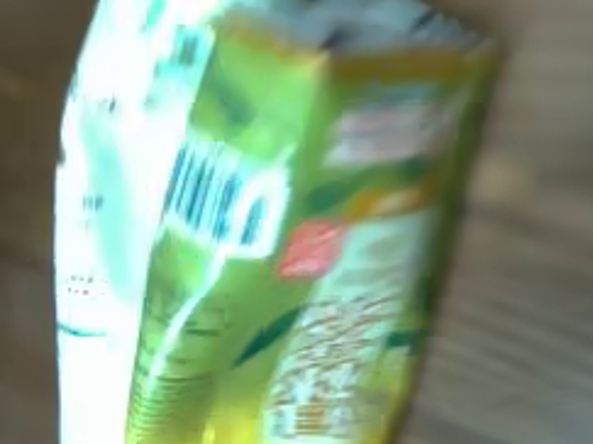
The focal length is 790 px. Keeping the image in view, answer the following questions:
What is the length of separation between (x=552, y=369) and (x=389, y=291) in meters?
0.05

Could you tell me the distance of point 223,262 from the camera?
174 millimetres

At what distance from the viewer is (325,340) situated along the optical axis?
19.6cm

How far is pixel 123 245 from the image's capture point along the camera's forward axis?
190 mm

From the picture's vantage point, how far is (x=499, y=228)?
195 mm

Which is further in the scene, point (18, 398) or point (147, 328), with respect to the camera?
point (18, 398)

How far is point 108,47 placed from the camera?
194 mm

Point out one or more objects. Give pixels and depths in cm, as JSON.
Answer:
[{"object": "tube", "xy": [159, 81], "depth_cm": 18.0}, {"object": "green packet", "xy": [320, 279], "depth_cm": 18.3}]

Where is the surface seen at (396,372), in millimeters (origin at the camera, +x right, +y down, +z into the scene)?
(28, 41, 214)

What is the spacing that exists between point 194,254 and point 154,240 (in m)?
0.01

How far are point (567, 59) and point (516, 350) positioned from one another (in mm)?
74

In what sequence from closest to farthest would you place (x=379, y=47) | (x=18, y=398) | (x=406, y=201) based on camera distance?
(x=379, y=47), (x=406, y=201), (x=18, y=398)

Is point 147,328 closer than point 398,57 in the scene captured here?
No

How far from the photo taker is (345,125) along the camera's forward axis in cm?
16.4

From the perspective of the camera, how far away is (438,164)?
0.19m

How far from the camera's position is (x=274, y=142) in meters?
0.16

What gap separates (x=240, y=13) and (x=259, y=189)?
0.04 meters

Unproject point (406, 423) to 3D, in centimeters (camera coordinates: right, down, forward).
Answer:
(3.2, 5.8, 22.6)
